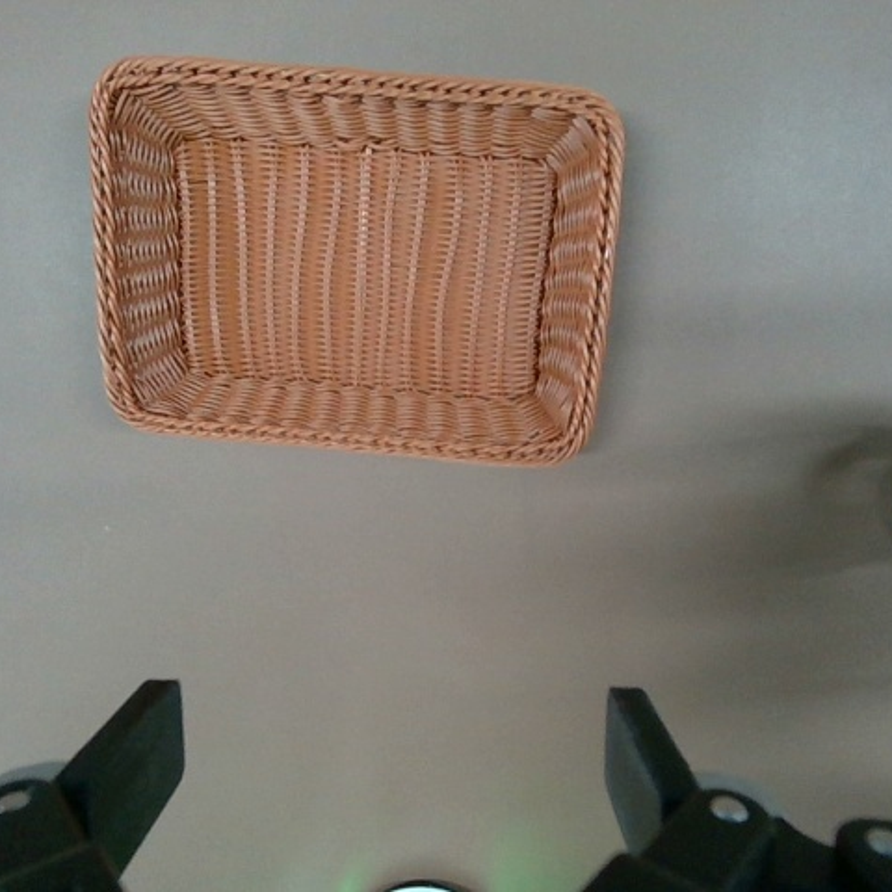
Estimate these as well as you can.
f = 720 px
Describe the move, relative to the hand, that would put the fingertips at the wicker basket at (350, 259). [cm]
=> 5.7 centimetres left / 17.3 centimetres up / 38.5 centimetres forward
